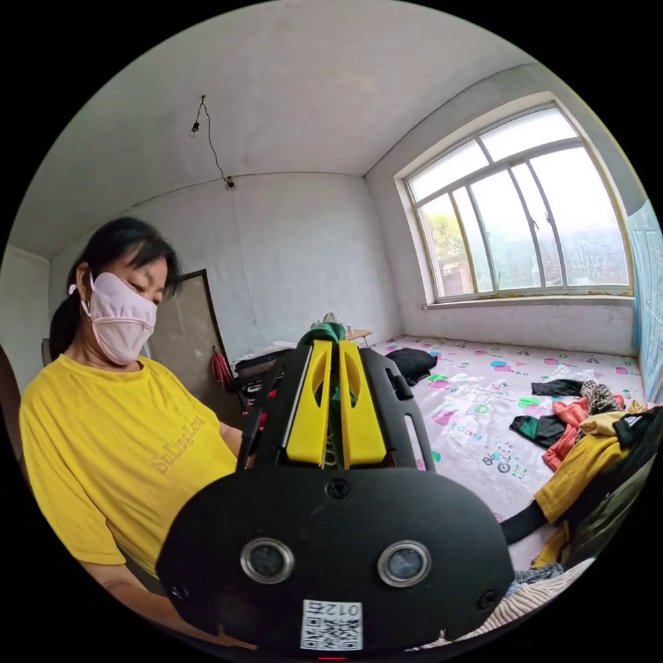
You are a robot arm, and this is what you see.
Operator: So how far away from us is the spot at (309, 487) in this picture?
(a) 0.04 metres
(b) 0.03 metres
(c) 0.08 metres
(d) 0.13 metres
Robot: (a)
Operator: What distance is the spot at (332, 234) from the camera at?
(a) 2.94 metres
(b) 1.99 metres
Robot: (a)
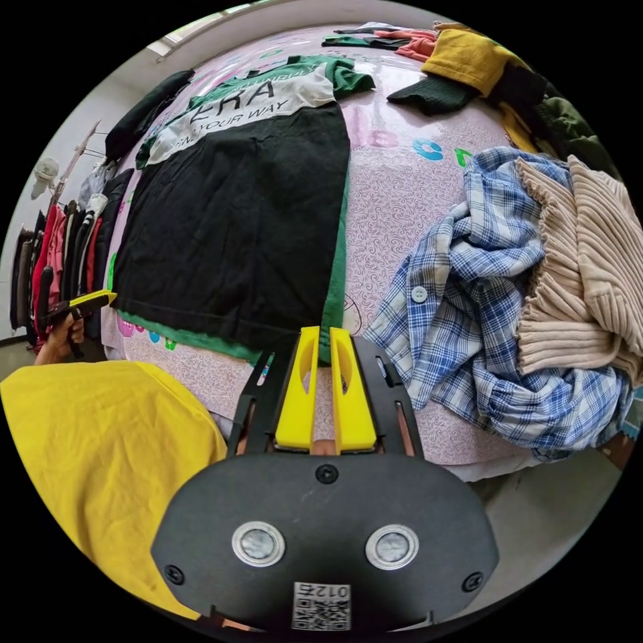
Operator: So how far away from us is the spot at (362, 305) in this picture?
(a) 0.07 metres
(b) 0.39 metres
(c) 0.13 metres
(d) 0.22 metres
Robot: (d)
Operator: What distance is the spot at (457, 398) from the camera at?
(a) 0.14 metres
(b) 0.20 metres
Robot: (b)
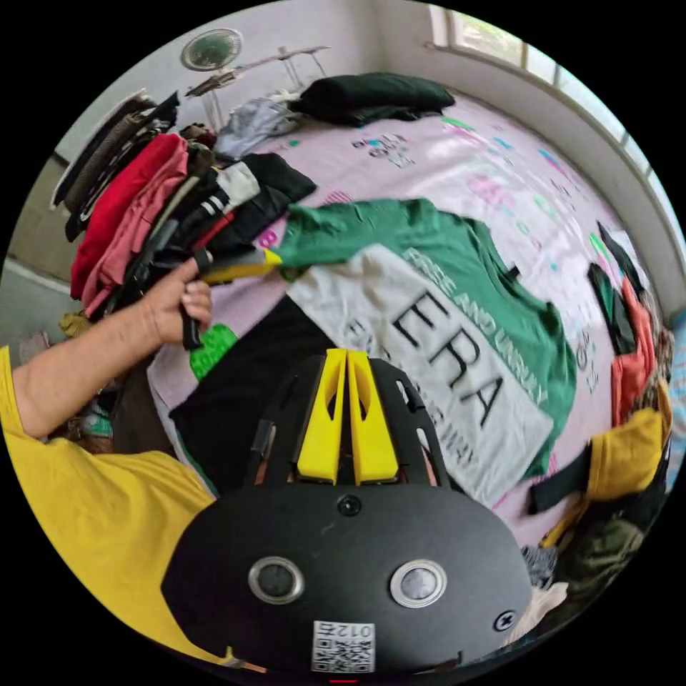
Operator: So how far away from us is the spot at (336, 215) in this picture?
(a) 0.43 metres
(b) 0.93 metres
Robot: (a)
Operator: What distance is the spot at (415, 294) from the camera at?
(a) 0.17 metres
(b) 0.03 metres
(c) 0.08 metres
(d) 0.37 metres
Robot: (d)
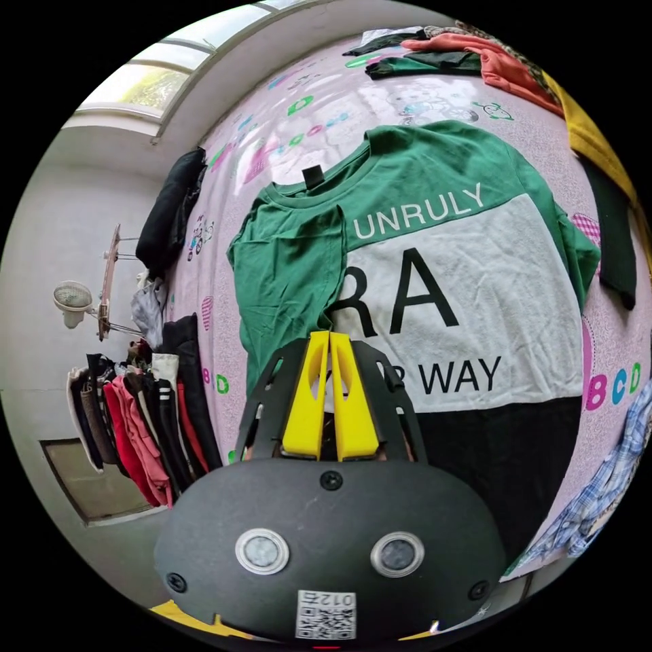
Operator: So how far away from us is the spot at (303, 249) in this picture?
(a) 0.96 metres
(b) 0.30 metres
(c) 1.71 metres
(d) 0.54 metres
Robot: (b)
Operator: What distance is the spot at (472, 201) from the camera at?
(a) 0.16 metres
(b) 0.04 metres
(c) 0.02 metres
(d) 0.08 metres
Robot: (a)
